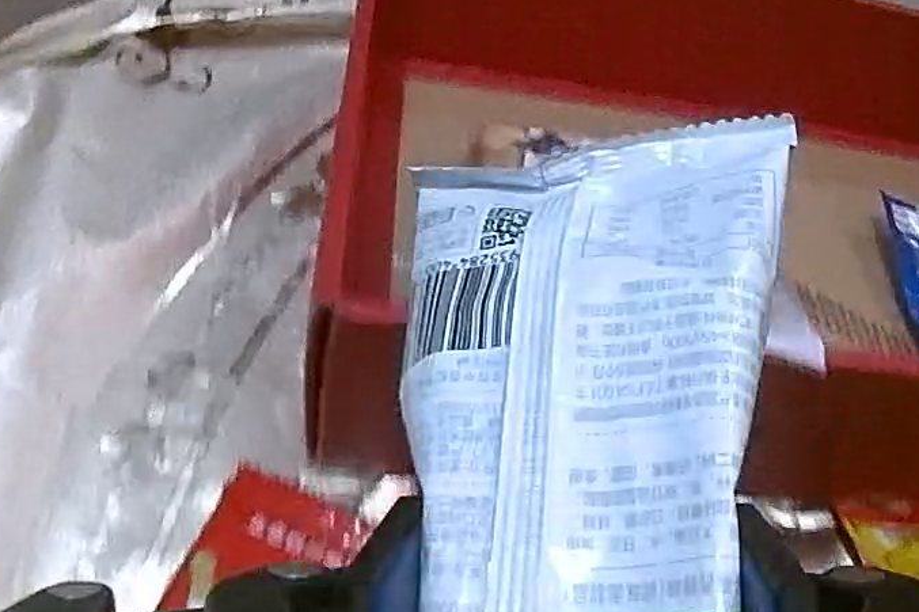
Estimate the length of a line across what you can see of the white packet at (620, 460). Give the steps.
Actual size: about 4.7 cm
Endpoints: (412, 446), (739, 468)
Size in pixels = sqrt((739 - 412)^2 + (468 - 446)^2) = 328 px
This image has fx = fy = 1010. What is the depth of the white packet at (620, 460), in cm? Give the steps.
Depth = focal length * actual size / size in pixels = 1010 * 4.7 / 328 = 14.5 cm
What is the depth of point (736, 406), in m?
0.139
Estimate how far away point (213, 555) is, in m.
0.232
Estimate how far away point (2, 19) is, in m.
0.385
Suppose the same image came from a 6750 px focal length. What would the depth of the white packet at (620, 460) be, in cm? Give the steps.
Depth = focal length * actual size / size in pixels = 6750 * 4.7 / 328 = 96.7 cm
